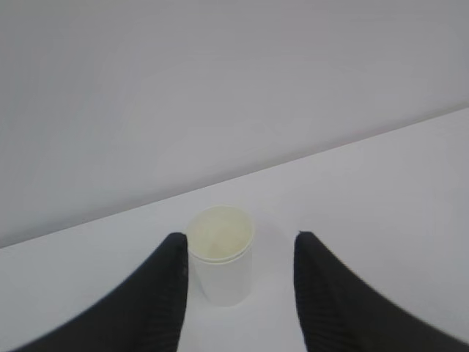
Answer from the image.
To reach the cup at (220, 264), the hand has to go left.
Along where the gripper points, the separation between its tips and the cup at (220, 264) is 17.0 cm.
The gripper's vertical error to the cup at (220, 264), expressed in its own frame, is 12.8 cm down.
